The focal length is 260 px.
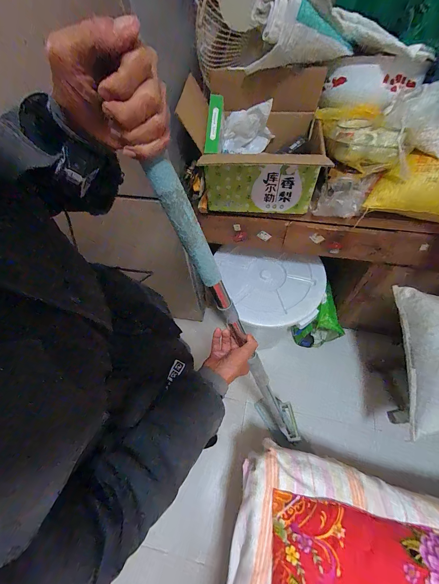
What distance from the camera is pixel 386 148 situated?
25.24 inches

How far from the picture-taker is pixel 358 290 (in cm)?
116.5

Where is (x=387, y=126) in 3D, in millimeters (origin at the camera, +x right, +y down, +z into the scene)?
(417, -411, 636)

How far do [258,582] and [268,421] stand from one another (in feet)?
1.95

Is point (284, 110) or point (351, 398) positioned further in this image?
point (351, 398)

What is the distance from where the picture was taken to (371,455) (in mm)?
1134

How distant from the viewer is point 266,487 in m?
0.67

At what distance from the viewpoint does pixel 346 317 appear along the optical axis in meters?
1.29

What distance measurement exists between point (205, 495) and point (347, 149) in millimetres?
1390

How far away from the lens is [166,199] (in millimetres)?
280

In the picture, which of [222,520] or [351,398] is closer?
[222,520]

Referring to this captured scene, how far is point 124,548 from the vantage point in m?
0.26

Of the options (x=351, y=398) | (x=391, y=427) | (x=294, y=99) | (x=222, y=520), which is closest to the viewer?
(x=294, y=99)

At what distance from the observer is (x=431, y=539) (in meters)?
0.57

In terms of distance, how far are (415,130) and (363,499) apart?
945mm

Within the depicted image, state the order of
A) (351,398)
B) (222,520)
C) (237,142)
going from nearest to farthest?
(237,142) → (222,520) → (351,398)

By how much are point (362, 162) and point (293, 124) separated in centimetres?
23.5

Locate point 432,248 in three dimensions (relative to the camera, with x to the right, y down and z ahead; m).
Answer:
(0.679, -0.138, 0.815)

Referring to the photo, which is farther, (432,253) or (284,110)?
(432,253)

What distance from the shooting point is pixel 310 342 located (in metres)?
1.35

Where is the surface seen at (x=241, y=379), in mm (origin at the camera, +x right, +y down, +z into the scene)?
(107, 423, 1237)

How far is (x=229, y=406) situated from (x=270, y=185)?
1.00 metres

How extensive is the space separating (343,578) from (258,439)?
25.10 inches
